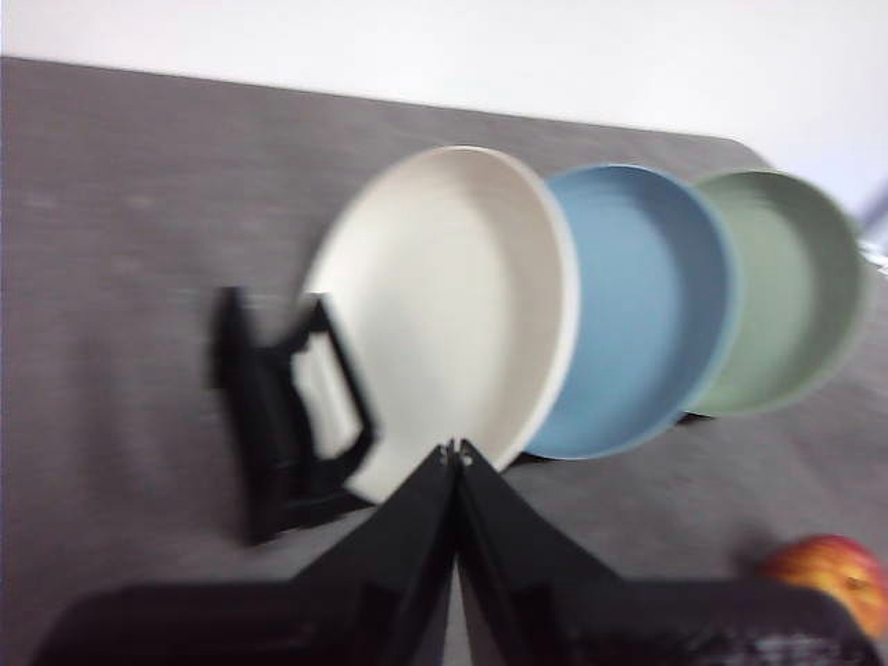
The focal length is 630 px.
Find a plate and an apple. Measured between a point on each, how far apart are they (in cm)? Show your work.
Plate: at (658, 274), depth: about 41.2 cm
Apple: at (827, 562), depth: about 39.6 cm
Gap across the image: about 20.8 cm
Depth gap = 41.2 - 39.6 = 1.6 cm
Distance = sqrt(gap across the image^2 + depth gap^2) = sqrt(20.8^2 + 1.6^2) = 20.9 cm
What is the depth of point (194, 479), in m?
0.36
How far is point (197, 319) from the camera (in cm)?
43.3
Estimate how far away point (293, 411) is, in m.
0.38
